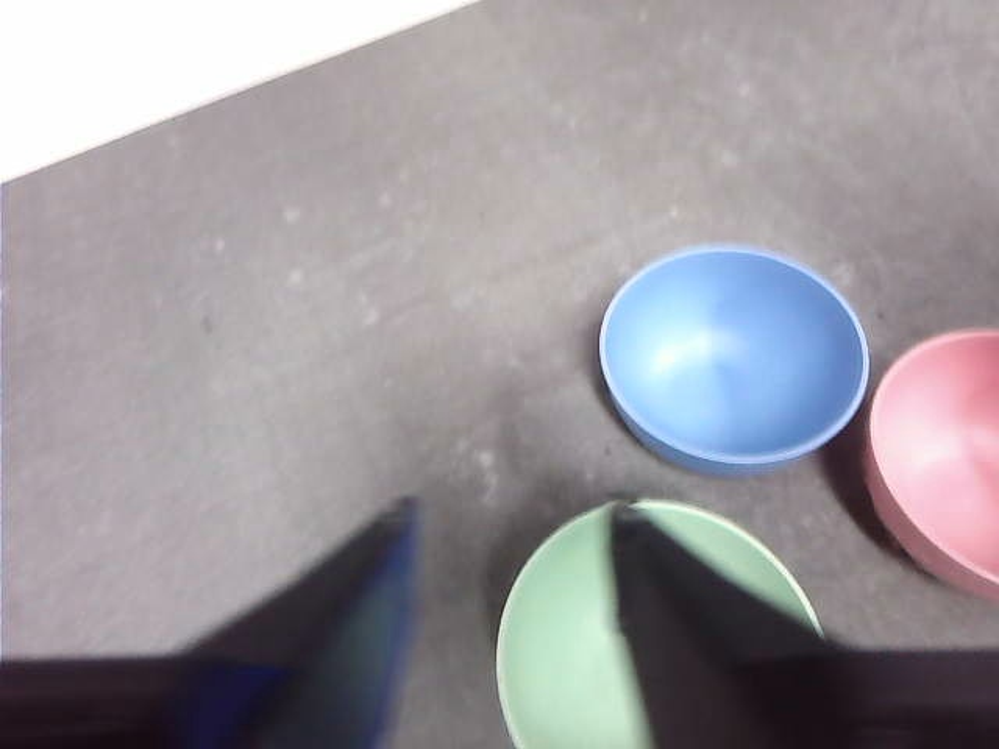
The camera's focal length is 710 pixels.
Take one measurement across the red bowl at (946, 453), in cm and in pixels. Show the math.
Physical span ~ 13.0 cm
Edge pixels: (931, 339), (931, 573)
Apparent span = 573 - 339 = 234 px
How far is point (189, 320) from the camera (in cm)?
57.8
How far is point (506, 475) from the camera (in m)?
0.47
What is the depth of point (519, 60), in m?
0.73
